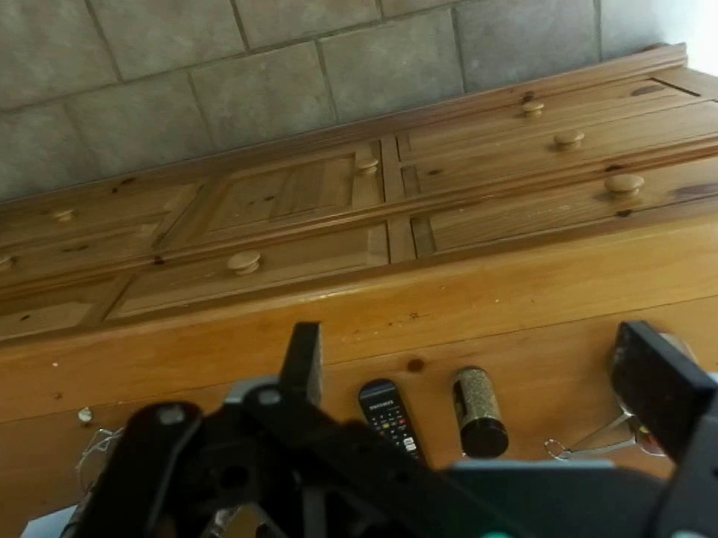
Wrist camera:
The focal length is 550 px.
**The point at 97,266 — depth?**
84.5 centimetres

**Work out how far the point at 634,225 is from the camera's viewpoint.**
51.6 centimetres

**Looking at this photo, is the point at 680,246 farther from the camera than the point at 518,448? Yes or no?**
no

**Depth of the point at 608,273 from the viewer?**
52.0 centimetres

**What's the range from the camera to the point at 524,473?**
9.5 centimetres

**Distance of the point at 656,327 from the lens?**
54.6 centimetres

